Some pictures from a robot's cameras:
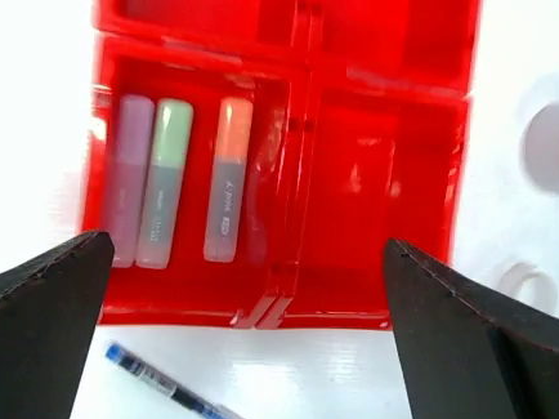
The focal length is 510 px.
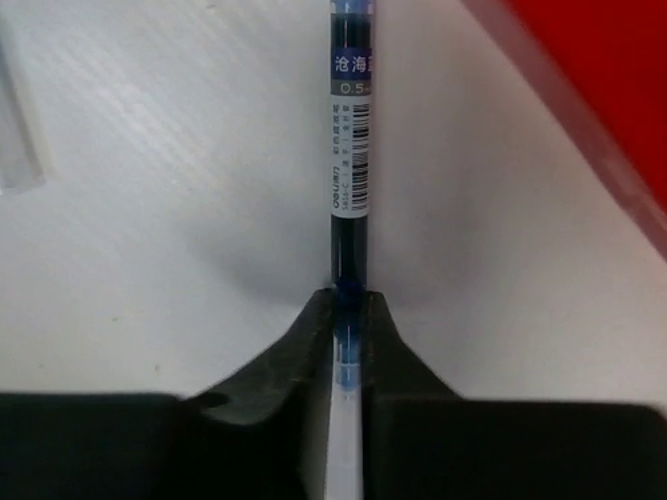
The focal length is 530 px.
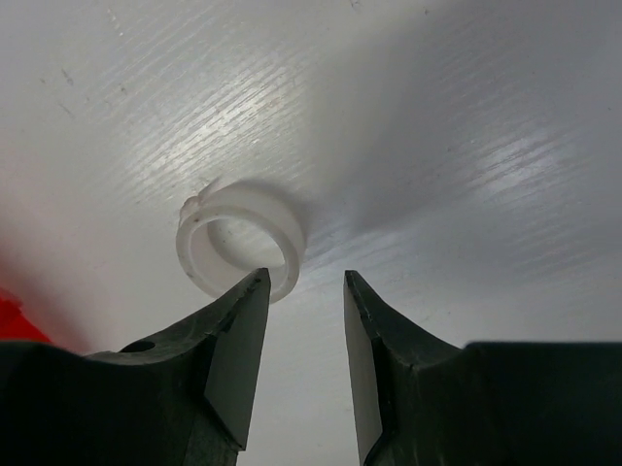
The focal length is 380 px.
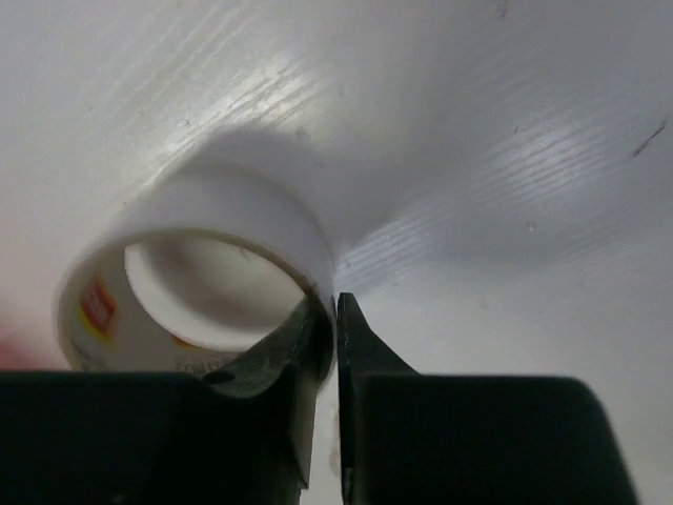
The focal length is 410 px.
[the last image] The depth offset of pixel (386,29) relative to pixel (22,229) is -4.7 centimetres.
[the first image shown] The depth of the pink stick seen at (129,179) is 33.7 centimetres.
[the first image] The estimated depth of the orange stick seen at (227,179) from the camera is 35.9 centimetres.
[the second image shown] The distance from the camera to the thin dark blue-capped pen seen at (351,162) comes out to 12.7 centimetres.
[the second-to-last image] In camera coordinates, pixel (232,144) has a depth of 15.4 centimetres.
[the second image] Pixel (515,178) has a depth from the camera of 13.4 centimetres.
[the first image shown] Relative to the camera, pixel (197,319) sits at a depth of 33.9 centimetres.
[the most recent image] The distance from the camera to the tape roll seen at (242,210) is 12.5 centimetres.
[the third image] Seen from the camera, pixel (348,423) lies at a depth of 22.4 centimetres.
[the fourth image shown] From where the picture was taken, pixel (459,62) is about 12.4 centimetres away.
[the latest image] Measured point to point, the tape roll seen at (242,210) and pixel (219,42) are 5.2 centimetres apart.
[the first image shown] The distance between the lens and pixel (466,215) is 44.5 centimetres.
